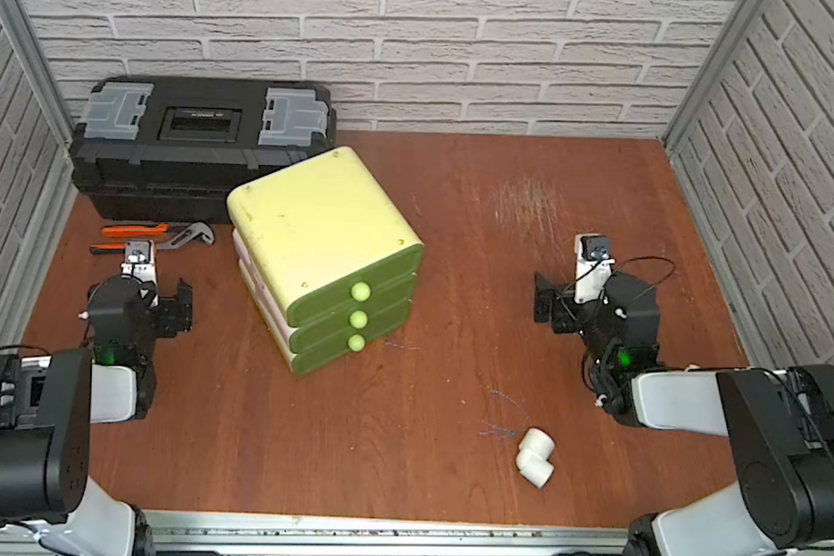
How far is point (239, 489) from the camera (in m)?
0.83
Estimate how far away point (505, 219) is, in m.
1.11
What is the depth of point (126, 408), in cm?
67.4
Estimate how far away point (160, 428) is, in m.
0.88
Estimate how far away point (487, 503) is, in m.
0.82
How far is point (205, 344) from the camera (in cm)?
95.7
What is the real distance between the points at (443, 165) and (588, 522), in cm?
62.0
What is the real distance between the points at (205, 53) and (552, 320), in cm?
72.8
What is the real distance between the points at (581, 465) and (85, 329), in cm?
67.0
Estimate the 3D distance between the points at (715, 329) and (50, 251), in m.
1.09
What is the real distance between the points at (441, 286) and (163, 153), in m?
0.49
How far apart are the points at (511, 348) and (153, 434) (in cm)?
53.4
